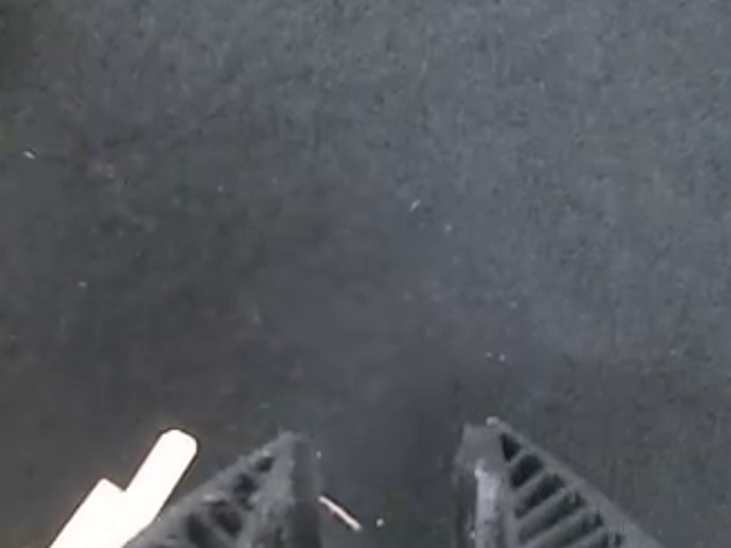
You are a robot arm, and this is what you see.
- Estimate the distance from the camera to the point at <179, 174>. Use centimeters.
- 16.9cm
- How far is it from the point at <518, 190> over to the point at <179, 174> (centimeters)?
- 5.6cm
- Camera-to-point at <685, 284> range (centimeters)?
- 16.0cm
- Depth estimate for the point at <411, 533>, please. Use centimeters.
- 15.1cm
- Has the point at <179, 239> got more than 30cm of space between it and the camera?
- nope
